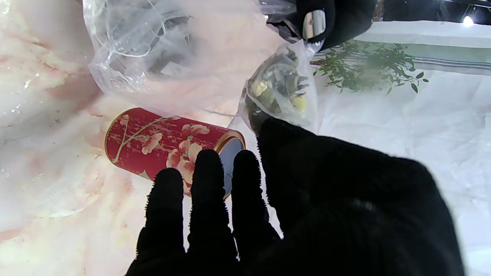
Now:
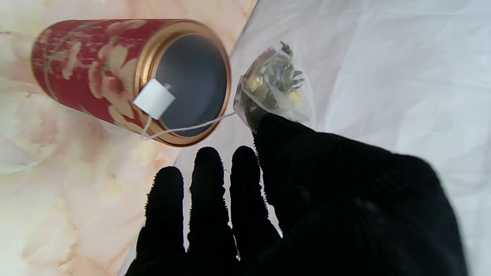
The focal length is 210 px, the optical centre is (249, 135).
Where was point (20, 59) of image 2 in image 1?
[101, 132]
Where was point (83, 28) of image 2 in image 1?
[161, 123]
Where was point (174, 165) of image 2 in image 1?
hidden
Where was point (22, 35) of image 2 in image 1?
[108, 117]
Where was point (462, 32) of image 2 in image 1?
[386, 140]
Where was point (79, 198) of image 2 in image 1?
[97, 244]
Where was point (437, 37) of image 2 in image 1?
[371, 141]
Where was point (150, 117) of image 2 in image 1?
hidden
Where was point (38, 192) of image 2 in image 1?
[74, 235]
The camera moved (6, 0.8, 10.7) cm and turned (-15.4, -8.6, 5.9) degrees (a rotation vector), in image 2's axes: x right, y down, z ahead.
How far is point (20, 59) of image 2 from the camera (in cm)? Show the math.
Same point in image 1: (101, 132)
Lens distortion: too large to triangulate
Depth ≈ 19.9 cm
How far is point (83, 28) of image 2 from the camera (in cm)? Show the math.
Same point in image 1: (161, 123)
Lens distortion: small
Without the rotation = (161, 123) rotated by (15.4, 8.6, -5.9) degrees = (189, 74)
Disparity in x = 189 − 83 = 106 px
Pixels from centre = 189 − 249 = -60 px
Depth = (focal length × move right − pixels from centre × move ahead) ÷ disparity = (210 × 6 − (-60) × 10.7) ÷ 106 = (1260 − (-642)) ÷ 106 = 1902 ÷ 106 = 17.9 cm
